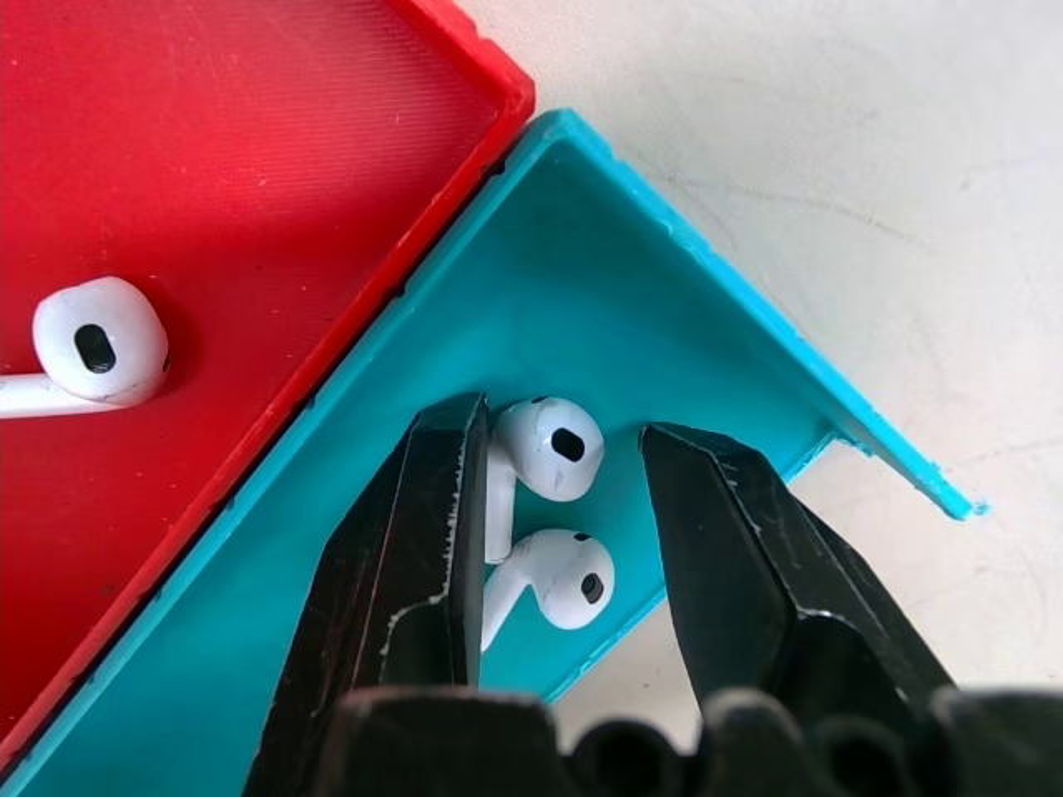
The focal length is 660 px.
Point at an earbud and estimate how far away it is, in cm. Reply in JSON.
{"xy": [102, 347], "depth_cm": 8.3}
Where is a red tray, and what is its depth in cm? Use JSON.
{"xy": [253, 158], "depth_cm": 8.6}
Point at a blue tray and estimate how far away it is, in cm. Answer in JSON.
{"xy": [570, 286], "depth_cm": 9.6}
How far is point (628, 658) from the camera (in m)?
0.121
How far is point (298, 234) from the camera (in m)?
0.090
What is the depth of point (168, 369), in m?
0.095
